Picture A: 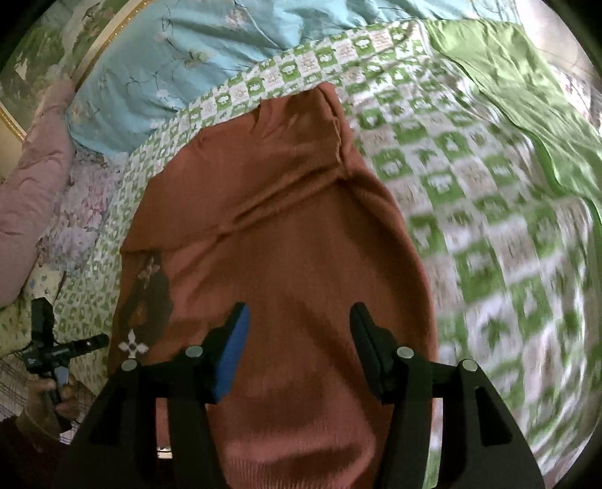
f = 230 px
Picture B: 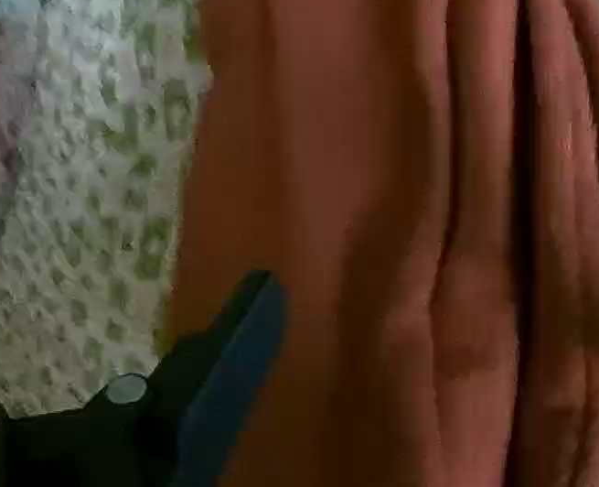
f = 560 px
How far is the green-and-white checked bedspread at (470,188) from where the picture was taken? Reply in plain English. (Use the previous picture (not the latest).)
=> The depth of the green-and-white checked bedspread at (470,188) is 17.0 cm.
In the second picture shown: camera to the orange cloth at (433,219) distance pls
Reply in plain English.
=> The estimated depth of the orange cloth at (433,219) from the camera is 13.7 cm.
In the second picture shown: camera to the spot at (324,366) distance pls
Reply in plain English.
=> The depth of the spot at (324,366) is 15.2 cm.
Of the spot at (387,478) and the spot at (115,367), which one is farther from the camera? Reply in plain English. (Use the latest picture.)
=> Given the spot at (115,367) and the spot at (387,478), the farther one from the lens is the spot at (115,367).
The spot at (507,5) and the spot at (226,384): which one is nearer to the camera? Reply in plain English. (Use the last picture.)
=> Comparing how far the spot at (507,5) and the spot at (226,384) are from the camera, the nearer is the spot at (226,384).
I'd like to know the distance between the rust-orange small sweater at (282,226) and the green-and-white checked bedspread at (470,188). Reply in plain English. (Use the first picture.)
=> As the crow flies, the rust-orange small sweater at (282,226) to the green-and-white checked bedspread at (470,188) is 19.5 cm.
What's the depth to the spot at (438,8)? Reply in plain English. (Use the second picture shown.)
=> The depth of the spot at (438,8) is 14.4 cm.
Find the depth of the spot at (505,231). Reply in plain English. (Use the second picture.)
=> Along the camera's viewing axis, the spot at (505,231) is 12.9 cm out.
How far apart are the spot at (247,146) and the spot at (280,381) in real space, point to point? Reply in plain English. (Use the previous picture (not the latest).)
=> The vector from the spot at (247,146) to the spot at (280,381) has a length of 35.2 cm.
